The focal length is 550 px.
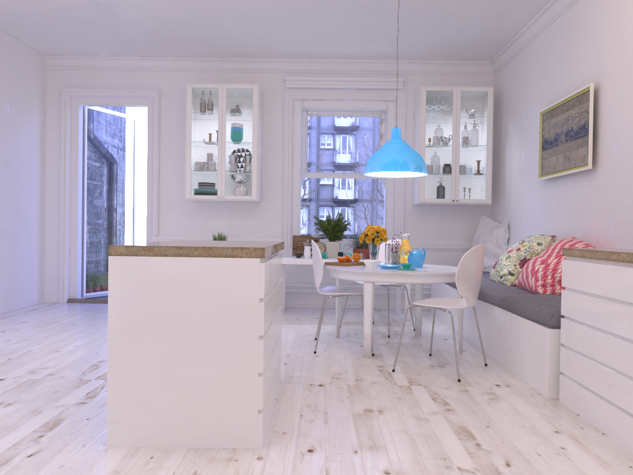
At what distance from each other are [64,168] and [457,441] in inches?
227

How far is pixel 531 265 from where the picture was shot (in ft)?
13.2

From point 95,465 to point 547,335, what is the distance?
2369mm

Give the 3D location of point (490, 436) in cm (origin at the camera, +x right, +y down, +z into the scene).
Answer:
(79, 90, 247)

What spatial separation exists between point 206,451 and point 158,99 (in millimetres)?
5124

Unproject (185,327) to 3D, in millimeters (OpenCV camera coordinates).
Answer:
(-545, 375, 2287)

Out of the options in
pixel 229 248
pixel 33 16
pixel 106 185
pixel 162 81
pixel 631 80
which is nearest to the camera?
pixel 229 248

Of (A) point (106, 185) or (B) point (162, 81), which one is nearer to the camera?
(B) point (162, 81)

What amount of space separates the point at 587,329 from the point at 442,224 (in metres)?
3.87

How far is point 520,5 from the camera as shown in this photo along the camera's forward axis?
4.86 m

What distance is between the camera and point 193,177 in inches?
242

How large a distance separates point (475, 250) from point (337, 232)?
2.58 m

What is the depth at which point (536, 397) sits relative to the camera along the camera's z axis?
10.1 ft

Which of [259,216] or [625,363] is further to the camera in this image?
[259,216]

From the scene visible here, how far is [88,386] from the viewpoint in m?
3.14

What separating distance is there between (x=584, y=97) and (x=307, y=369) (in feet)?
9.39

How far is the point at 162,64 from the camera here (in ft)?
21.4

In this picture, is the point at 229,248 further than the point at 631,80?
No

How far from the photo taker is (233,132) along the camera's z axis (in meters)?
6.14

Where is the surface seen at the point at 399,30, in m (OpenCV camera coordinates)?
(0.83, -2.07, 5.50)

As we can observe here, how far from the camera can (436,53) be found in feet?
20.3

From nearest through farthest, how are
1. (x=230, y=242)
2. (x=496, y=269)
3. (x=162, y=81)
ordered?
(x=230, y=242)
(x=496, y=269)
(x=162, y=81)

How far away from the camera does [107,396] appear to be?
2.29m
